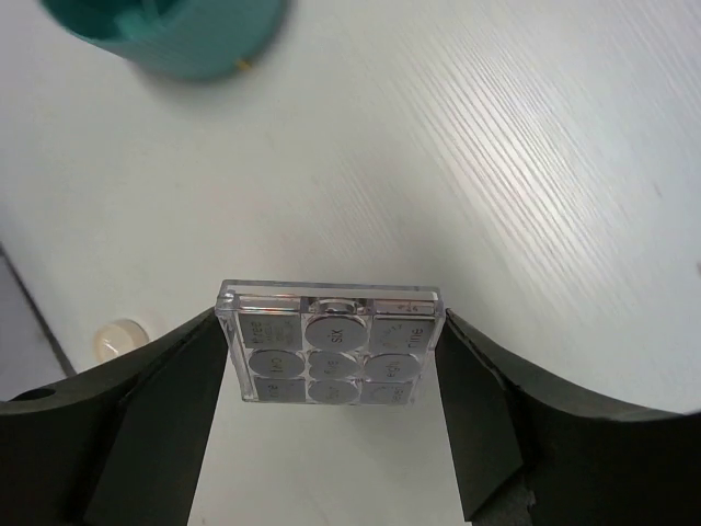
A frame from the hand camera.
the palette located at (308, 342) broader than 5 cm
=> yes
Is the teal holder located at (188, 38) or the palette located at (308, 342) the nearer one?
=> the palette
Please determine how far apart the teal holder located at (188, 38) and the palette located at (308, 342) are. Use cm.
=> 20.7 cm
